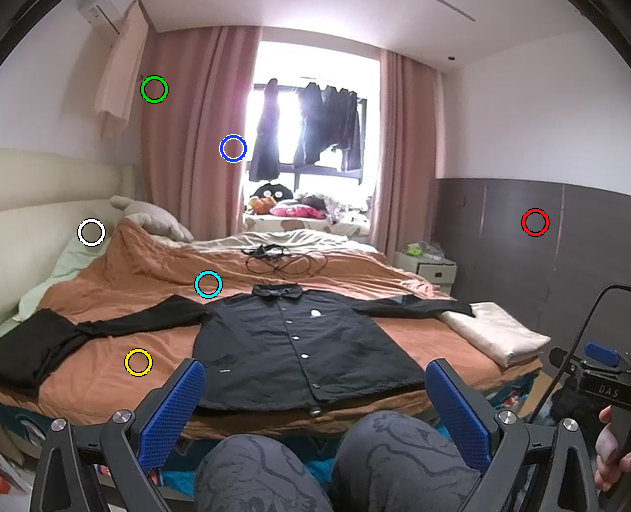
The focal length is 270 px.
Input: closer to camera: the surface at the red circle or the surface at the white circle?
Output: the surface at the white circle
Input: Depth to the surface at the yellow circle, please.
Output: 0.46 m
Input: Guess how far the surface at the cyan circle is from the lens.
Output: 1.06 m
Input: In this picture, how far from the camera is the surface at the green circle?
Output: 1.54 m
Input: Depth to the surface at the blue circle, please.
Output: 1.87 m
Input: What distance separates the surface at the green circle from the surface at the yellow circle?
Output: 2.13 m
